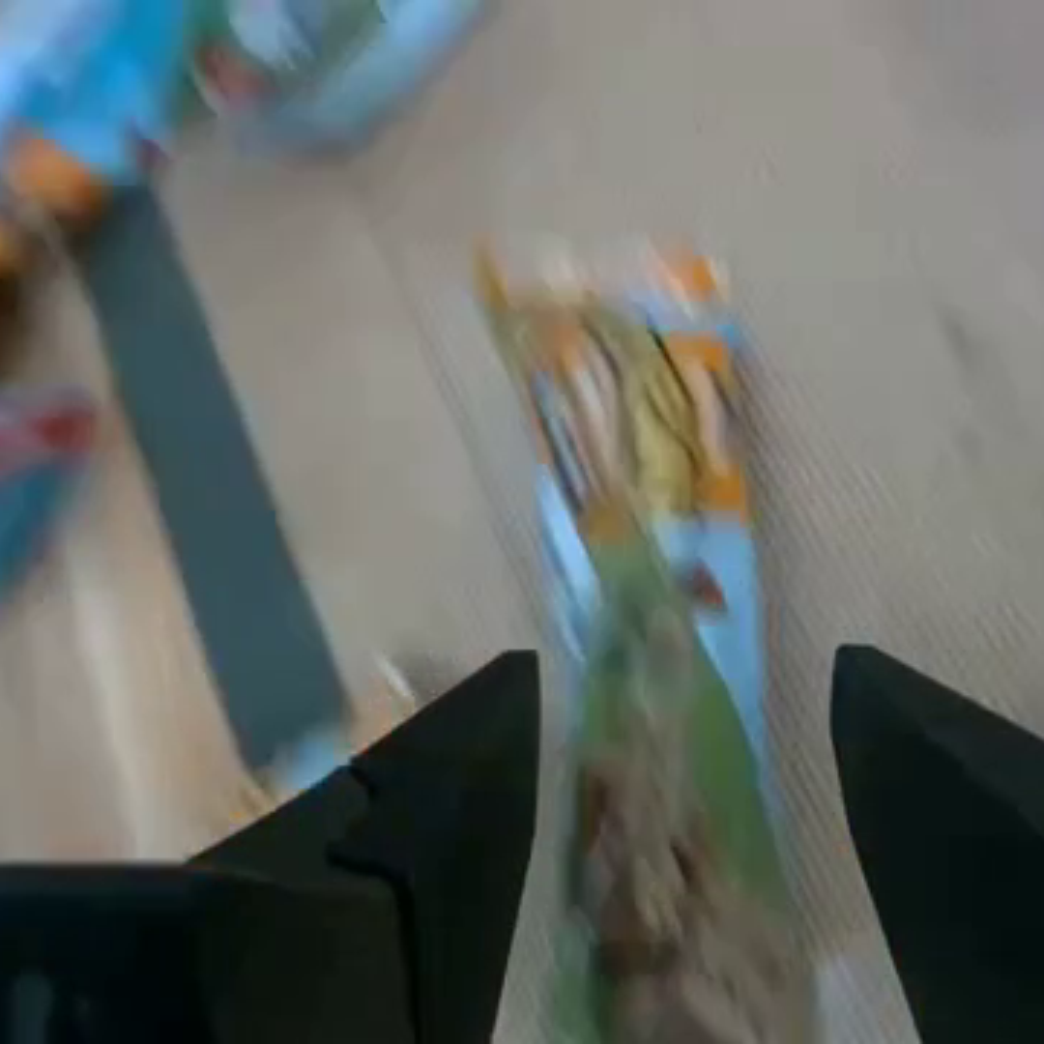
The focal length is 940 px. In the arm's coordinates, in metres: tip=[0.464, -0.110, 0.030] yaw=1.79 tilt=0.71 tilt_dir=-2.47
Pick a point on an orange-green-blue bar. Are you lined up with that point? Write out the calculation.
Orange-green-blue bar: at (645, 497)
Where the gripper would land if lowered straight down: (706, 698)
Gap right in the image ≈ -0.007 m
Gap up in the image ≈ 0.025 m
Image right, in the arm's axes = (cos(yaw), sin(yaw)) = (cos(1.79), sin(1.79)) = (-0.217, 0.976)
Image up, in the arm's axes = (-sin(yaw), cos(yaw)) = (-0.976, -0.217)
Move = gap right × image right + gap up × image up = -0.007 × (-0.217, 0.976) + 0.025 × (-0.976, -0.217) = (-0.023, -0.012) m
Target = tip + move = (0.464, -0.110) + (-0.023, -0.012) = (0.441, -0.122) m
Length of the move = √((-0.023)² + (-0.012)²) = 0.026 m
Lined up (within 0.02 m)? 0.026 ≥ 0.02, so no
